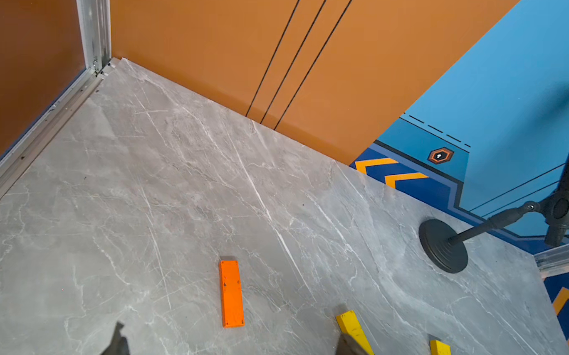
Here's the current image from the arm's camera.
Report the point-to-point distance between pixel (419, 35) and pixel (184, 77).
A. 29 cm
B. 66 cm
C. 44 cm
C

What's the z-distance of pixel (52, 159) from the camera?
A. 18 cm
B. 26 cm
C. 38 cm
C

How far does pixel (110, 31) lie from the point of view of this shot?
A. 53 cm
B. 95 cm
A

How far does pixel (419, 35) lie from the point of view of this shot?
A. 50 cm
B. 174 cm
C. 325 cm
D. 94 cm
A

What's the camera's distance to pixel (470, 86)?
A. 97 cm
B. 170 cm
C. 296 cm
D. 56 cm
D

